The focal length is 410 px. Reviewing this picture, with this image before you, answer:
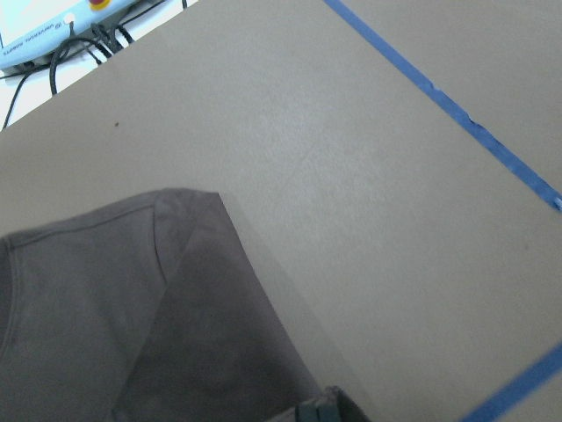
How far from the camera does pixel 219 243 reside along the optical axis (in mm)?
286

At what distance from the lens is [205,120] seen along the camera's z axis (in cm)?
33.7

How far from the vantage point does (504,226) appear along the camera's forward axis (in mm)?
249

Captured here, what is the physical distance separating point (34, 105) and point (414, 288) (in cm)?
54.6

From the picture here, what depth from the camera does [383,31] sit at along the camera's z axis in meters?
0.333

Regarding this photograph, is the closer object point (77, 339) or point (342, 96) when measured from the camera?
point (77, 339)

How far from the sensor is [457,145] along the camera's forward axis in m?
0.278

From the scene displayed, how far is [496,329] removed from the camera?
0.746 ft

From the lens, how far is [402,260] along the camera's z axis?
25.4cm

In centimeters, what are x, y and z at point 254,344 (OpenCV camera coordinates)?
(-1.7, 8.3, 25.1)

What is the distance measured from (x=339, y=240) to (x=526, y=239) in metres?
0.112

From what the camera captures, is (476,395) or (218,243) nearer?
(476,395)

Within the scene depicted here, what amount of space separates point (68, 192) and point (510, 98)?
1.138 feet

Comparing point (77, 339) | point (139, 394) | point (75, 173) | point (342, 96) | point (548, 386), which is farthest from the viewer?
point (75, 173)

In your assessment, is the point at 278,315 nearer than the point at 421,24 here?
Yes

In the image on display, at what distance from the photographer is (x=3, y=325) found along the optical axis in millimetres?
299

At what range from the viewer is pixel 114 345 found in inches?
10.73

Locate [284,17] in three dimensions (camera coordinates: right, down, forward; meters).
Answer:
(0.002, -0.173, 0.366)

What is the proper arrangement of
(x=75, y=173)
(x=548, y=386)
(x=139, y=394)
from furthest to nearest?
(x=75, y=173), (x=139, y=394), (x=548, y=386)

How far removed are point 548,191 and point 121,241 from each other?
0.293 metres

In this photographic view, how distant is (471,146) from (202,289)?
0.207m

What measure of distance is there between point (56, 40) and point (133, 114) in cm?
29.6

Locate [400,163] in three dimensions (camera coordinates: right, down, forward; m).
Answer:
(0.082, -0.032, 0.282)
